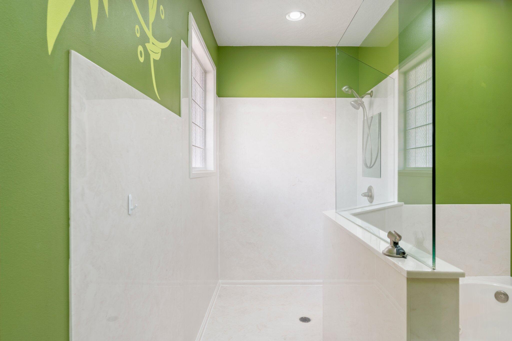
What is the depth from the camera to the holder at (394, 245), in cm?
89.3
